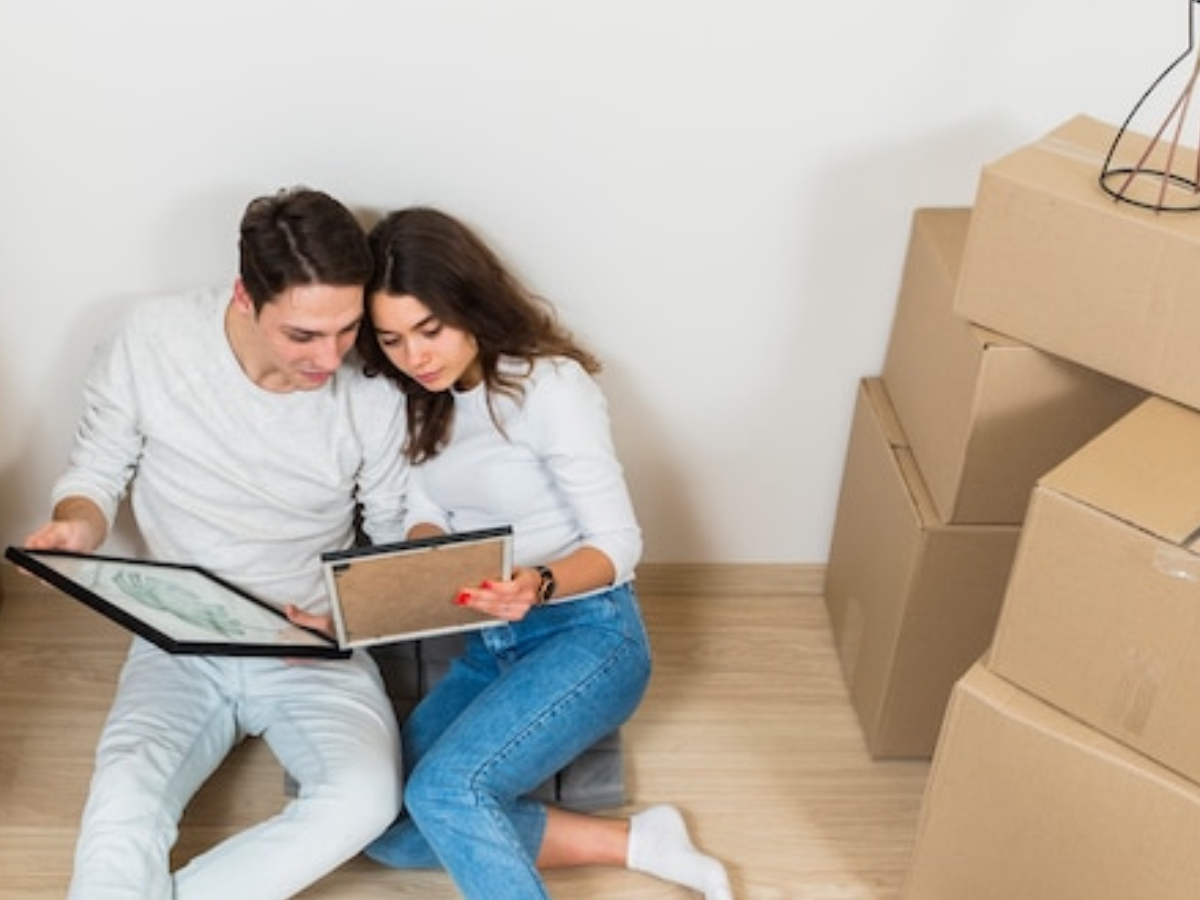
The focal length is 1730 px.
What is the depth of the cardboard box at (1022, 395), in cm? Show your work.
Opposite edges: (917, 211), (1113, 422)
Real size ≈ 32.2 cm
Apparent size = √((1113 - 917)² + (422 - 211)²) = 288 px
Depth = focal length · real size / apparent size = 1730 · 32.2 / 288 = 193.4 cm
